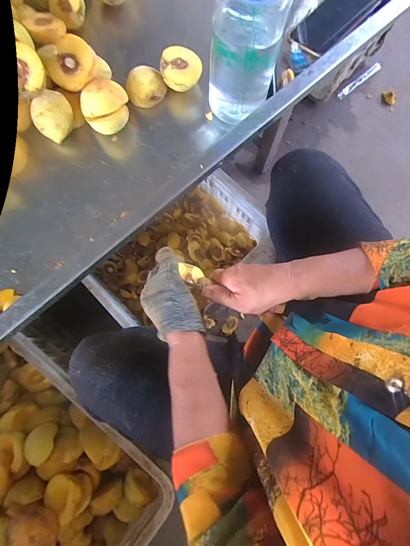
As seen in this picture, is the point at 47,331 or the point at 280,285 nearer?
the point at 280,285

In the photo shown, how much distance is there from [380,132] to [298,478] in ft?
3.410

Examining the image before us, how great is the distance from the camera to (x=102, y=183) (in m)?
0.448

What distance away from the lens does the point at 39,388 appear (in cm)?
55.9

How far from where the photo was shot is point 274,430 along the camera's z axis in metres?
0.240

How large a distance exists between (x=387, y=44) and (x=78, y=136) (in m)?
1.069

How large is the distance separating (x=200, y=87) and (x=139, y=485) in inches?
28.21

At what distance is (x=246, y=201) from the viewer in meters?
0.581

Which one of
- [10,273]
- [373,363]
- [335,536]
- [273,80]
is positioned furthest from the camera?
[273,80]

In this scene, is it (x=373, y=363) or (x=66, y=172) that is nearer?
(x=373, y=363)

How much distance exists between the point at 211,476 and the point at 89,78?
0.543m

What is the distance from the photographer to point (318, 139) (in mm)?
898

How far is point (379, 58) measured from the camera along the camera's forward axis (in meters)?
0.941

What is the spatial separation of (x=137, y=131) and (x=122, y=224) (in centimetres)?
19.0

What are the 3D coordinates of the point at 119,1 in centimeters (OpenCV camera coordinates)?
(-15.2, -48.2, 50.4)

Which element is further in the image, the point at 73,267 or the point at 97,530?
the point at 97,530

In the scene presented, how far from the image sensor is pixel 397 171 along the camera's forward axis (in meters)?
0.875

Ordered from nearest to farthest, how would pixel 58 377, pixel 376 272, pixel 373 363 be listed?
pixel 373 363
pixel 376 272
pixel 58 377

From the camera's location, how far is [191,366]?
1.015ft

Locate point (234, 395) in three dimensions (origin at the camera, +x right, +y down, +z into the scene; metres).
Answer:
(0.038, 0.162, 0.374)

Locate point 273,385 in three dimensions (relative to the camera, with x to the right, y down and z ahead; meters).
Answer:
(0.071, 0.118, 0.295)

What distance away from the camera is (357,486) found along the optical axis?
0.542 ft

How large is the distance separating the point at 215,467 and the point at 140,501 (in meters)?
0.333
